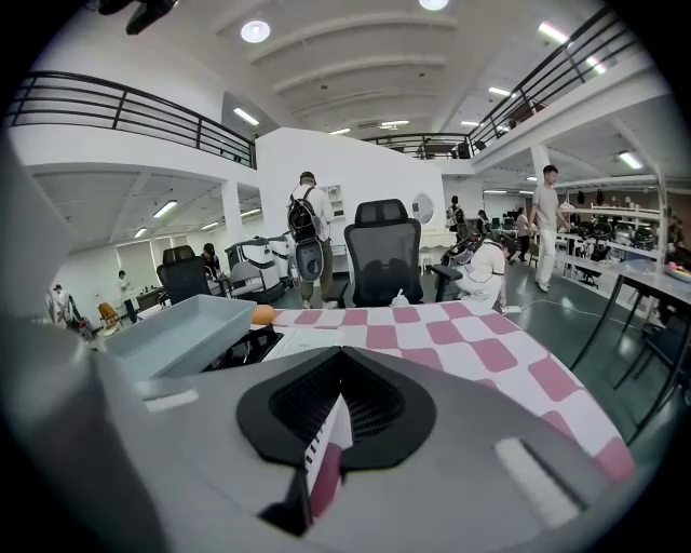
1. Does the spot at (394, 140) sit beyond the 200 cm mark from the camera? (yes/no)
Yes
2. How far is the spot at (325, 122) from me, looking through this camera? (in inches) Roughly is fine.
219 in
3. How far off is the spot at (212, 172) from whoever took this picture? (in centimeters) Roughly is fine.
225 cm
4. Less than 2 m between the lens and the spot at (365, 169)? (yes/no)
No
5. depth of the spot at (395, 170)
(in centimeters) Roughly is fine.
282 cm
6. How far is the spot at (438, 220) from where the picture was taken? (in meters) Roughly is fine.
2.94 m
